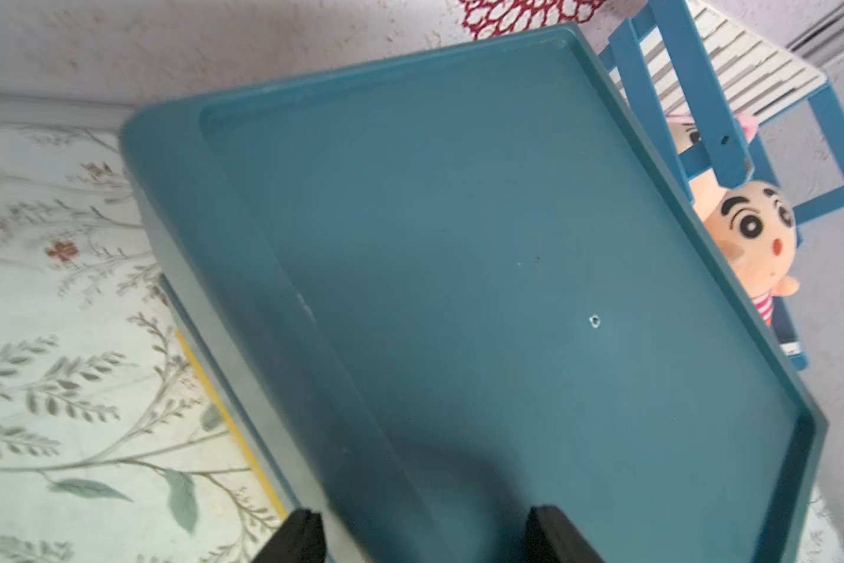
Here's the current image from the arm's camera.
[request] In 3D, how far are the fingertips from the yellow plush toy at (751, 225) in centimeters? Don't use digits.
[reply] Forty-four centimetres.
